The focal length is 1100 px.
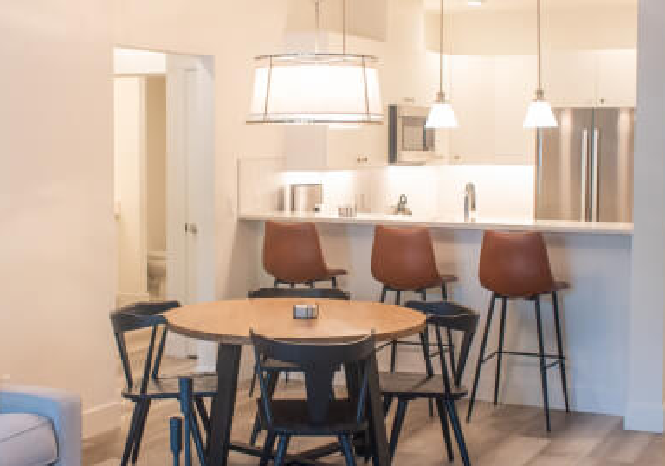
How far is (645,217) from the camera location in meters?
6.03

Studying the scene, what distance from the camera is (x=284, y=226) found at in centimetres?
688

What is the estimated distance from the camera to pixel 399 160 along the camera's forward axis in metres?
9.02

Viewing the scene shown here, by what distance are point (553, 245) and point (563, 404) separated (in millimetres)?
937

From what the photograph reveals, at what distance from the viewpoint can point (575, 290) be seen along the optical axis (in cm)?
649

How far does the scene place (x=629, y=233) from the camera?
6.24m

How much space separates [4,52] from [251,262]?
8.99 feet

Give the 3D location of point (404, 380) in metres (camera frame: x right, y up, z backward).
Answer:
(0.33, -0.69, -5.17)

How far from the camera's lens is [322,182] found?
26.7 ft

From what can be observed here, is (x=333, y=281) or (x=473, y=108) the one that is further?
(x=473, y=108)

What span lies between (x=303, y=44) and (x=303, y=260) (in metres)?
1.75

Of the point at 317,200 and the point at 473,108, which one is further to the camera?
the point at 473,108

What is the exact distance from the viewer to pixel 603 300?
6.42 meters

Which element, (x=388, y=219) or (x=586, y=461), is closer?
(x=586, y=461)

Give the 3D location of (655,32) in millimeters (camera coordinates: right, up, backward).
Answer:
(1713, 1069, -5939)

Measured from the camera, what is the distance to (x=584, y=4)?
9567 millimetres

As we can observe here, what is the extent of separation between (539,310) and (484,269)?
439 millimetres

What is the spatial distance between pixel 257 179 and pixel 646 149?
267 cm

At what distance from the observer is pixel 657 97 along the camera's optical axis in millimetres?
5965

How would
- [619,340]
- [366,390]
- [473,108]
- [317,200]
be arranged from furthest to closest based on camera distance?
1. [473,108]
2. [317,200]
3. [619,340]
4. [366,390]

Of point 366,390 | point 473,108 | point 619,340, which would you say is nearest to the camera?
point 366,390

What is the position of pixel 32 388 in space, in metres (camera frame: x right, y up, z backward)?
(-1.19, -0.61, -4.31)

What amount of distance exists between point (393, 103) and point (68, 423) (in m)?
5.26
